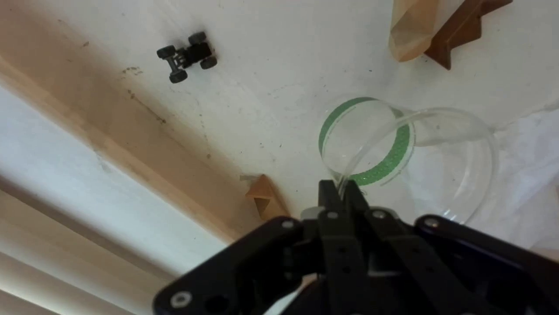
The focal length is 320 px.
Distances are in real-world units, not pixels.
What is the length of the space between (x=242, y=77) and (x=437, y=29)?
0.535ft

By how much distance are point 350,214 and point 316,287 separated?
0.055 metres

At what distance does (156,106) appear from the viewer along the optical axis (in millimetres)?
266

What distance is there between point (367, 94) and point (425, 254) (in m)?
0.210

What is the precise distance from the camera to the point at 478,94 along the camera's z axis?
0.972 feet

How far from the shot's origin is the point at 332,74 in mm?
272

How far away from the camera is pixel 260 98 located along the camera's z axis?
27.5 centimetres

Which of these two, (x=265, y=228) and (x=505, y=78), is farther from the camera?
(x=505, y=78)

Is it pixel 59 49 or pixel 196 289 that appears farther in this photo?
pixel 59 49

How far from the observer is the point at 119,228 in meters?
0.232

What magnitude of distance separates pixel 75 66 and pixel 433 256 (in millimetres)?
269

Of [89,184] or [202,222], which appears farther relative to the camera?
[202,222]

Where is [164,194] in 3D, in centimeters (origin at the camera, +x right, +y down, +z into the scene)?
(-8.3, 2.4, 22.7)

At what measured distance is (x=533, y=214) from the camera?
339 mm

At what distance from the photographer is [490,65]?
28.4cm

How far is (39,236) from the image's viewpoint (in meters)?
0.203

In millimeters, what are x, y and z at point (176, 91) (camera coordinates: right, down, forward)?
(-86, -56, 263)

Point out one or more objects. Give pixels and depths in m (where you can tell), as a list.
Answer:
- small black wheeled chassis [189, 56]: 0.242 m
- clear plastic cup [386, 166]
